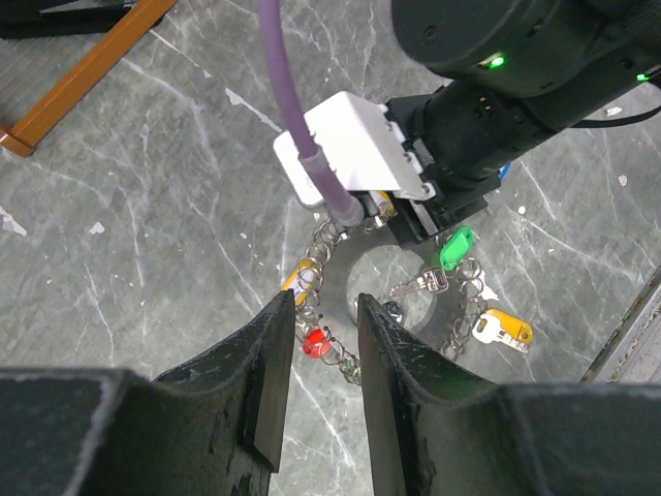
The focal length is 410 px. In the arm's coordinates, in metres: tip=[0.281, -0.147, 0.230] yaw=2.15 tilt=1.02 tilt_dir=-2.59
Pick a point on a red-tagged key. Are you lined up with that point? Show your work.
Red-tagged key: pixel (310, 342)
Going straight down, the gripper lands at: (326, 307)
Gap right in the picture ≈ -0.014 m
Gap up in the picture ≈ -0.031 m
Picture right, in the arm's axes = (cos(yaw), sin(yaw)) = (cos(2.15), sin(2.15)) = (-0.547, 0.837)
Picture up, in the arm's axes = (-sin(yaw), cos(yaw)) = (-0.837, -0.547)
Move = gap right × picture right + gap up × picture up = -0.014 × (-0.547, 0.837) + (-0.031) × (-0.837, -0.547) = (0.034, 0.005) m
Goal = tip + move = (0.281, -0.147) + (0.034, 0.005) = (0.315, -0.142) m
Distance to move = √(0.034² + 0.005²) = 0.034 m
Lined up (within 0.02 m)? 0.034 ≥ 0.02, so no
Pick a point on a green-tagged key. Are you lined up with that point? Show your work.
Green-tagged key: pixel (453, 248)
Going straight down, the gripper lands at: (326, 307)
Gap right in the picture ≈ 0.114 m
Gap up in the picture ≈ 0.052 m
Picture right, in the arm's axes = (cos(yaw), sin(yaw)) = (cos(2.15), sin(2.15)) = (-0.547, 0.837)
Picture up, in the arm's axes = (-sin(yaw), cos(yaw)) = (-0.837, -0.547)
Move = gap right × picture right + gap up × picture up = 0.114 × (-0.547, 0.837) + 0.052 × (-0.837, -0.547) = (-0.106, 0.067) m
Goal = tip + move = (0.281, -0.147) + (-0.106, 0.067) = (0.175, -0.080) m
Distance to move = √((-0.106)² + 0.067²) = 0.125 m
Lined up (within 0.02 m)? 0.125 ≥ 0.02, so no
